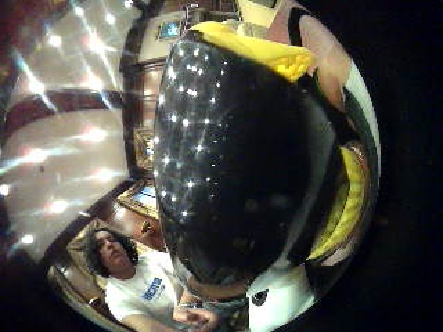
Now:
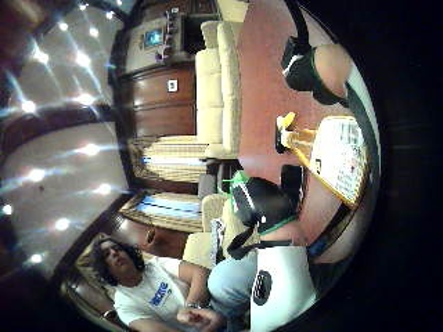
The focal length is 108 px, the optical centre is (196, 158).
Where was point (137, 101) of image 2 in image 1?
[147, 91]
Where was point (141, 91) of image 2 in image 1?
[153, 82]
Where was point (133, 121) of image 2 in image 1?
[141, 110]
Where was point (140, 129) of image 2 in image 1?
[147, 119]
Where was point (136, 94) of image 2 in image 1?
[147, 84]
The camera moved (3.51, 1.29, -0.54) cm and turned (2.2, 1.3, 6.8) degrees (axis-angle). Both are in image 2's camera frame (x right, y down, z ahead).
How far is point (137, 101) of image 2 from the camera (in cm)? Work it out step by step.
Match in image 1: (147, 91)
Lens distortion: too large to triangulate
Depth by eye: about 297.7 cm
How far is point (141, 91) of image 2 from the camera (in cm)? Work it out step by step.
Match in image 1: (153, 82)
Lens distortion: too large to triangulate
Depth by eye: about 282.3 cm
